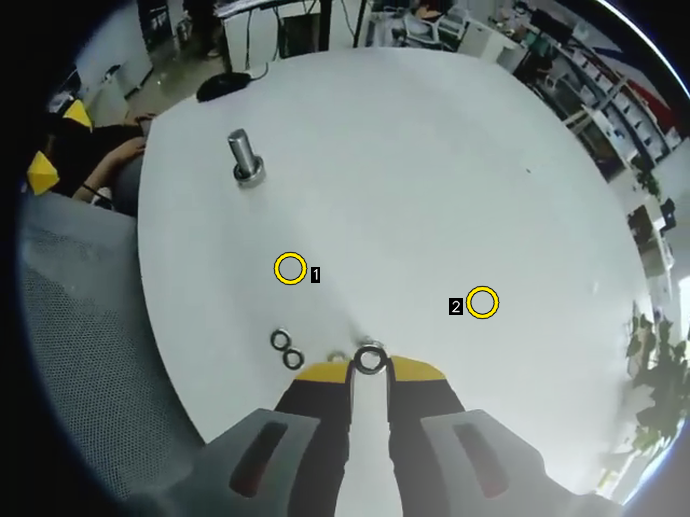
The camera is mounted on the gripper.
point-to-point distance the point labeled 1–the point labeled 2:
19.8 cm
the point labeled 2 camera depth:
21.5 cm
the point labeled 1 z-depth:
20.4 cm
